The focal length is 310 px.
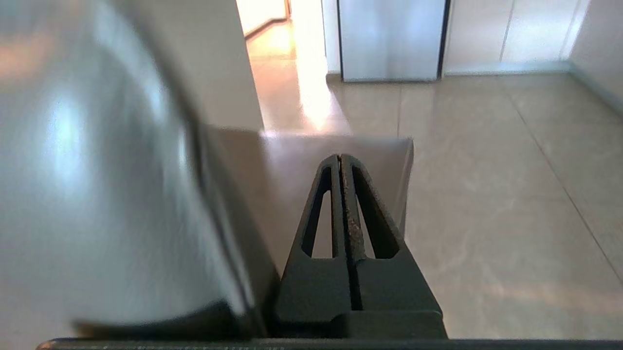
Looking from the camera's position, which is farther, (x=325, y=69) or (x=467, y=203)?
(x=325, y=69)

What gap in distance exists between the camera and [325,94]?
77.53 inches

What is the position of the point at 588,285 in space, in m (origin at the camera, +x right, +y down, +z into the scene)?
(0.725, 0.285, 0.811)

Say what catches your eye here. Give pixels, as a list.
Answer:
- backrest (97,170)

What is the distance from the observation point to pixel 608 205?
1016 millimetres

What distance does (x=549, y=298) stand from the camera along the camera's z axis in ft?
2.605

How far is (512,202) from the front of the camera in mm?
1076

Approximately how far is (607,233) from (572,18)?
135.7 centimetres

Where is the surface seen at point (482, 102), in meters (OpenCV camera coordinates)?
(0.913, -0.403, 1.672)

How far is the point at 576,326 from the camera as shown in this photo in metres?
0.735

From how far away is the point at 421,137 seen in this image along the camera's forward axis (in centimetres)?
146.3

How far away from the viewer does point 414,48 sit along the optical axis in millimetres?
1860

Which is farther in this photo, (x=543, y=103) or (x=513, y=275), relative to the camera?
(x=543, y=103)

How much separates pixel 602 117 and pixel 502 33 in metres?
0.699

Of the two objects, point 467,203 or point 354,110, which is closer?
point 467,203

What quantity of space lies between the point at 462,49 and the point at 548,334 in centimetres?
167.5

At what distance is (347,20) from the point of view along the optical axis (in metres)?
1.855

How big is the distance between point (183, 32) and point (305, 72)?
169.8cm
